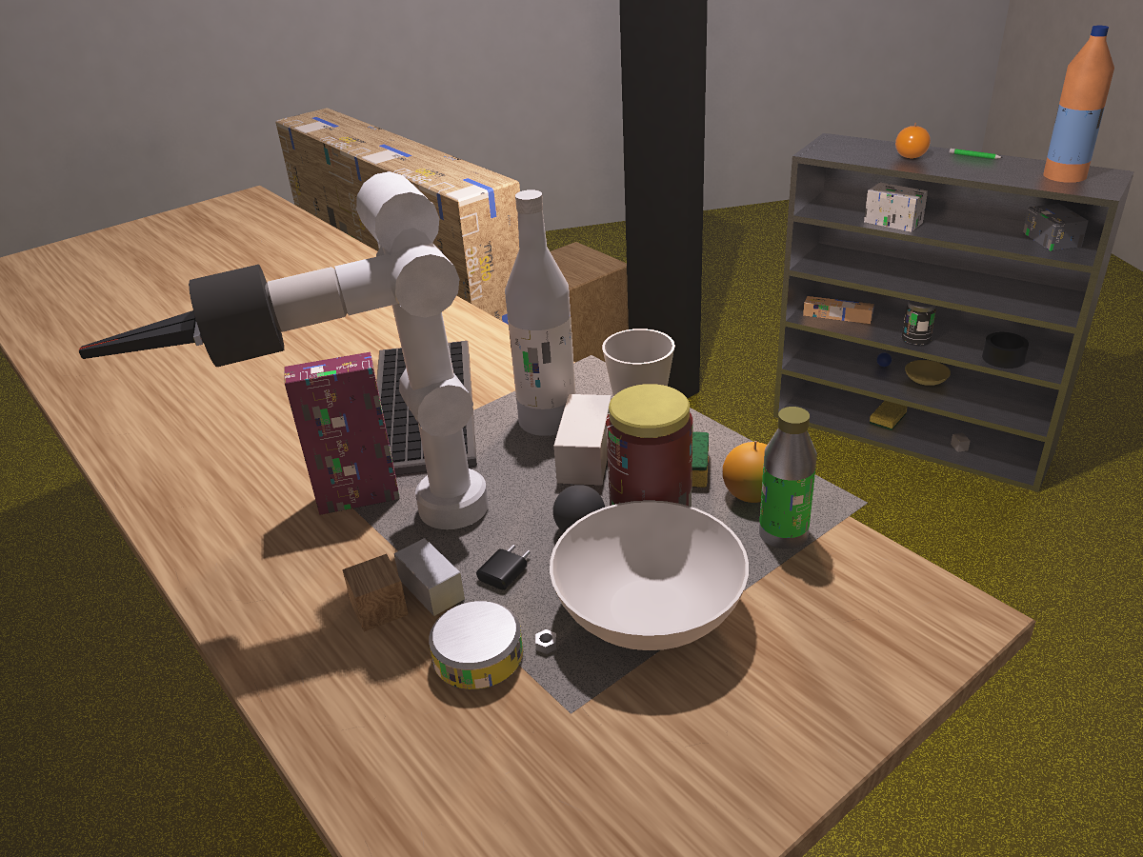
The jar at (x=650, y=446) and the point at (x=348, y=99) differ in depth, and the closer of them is the jar at (x=650, y=446).
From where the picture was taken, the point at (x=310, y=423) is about 40 inches away.
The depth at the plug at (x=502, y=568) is 38 inches.
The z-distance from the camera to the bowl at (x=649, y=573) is 38 inches.
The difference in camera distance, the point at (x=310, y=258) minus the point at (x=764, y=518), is 28 inches.
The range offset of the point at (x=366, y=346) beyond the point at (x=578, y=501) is 17 inches.
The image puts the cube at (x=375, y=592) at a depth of 36 inches.
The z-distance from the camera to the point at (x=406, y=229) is 33 inches.
